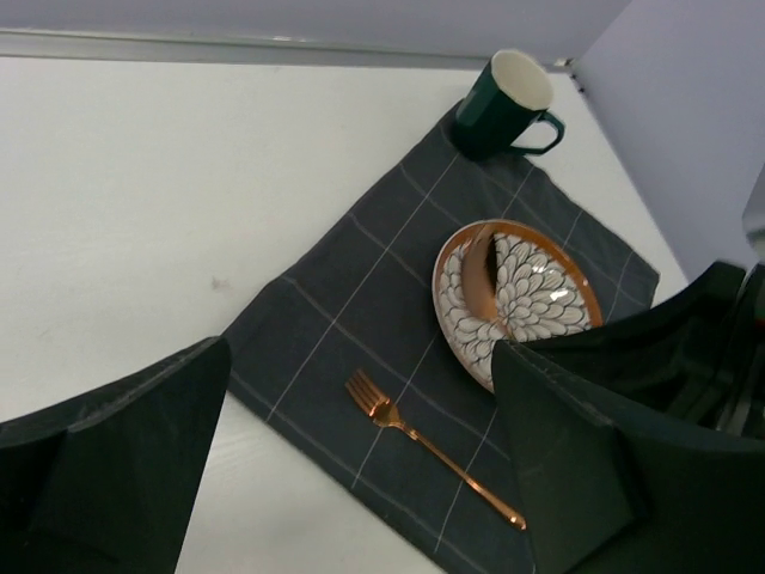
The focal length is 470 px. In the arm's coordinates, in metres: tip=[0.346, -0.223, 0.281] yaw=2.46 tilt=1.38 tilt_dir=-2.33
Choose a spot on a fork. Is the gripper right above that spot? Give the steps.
Fork: pixel (378, 407)
Spot straight below the gripper: (247, 457)
Offset right in the picture ~ 0.106 m
Offset up in the picture ~ 0.049 m
Picture right, in the arm's axes = (cos(yaw), sin(yaw)) = (cos(2.46), sin(2.46)) = (-0.777, 0.630)
Picture up, in the arm's axes = (-sin(yaw), cos(yaw)) = (-0.630, -0.777)
Move = offset right * picture right + offset up * picture up = 0.106 * (-0.777, 0.630) + 0.049 * (-0.630, -0.777) = (-0.113, 0.029) m
Target = tip + move = (0.346, -0.223) + (-0.113, 0.029) = (0.233, -0.194) m
Distance to move = sqrt((-0.113)**2 + 0.029**2) = 0.117 m
Lined up (within 0.02 m)? 0.117 >= 0.02, so no
